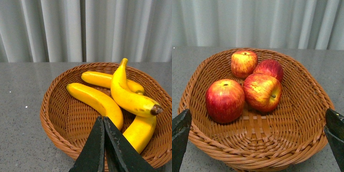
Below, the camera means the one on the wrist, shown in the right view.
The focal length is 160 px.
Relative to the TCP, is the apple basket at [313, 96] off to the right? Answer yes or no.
Yes
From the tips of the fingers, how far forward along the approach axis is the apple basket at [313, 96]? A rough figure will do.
Approximately 6 inches
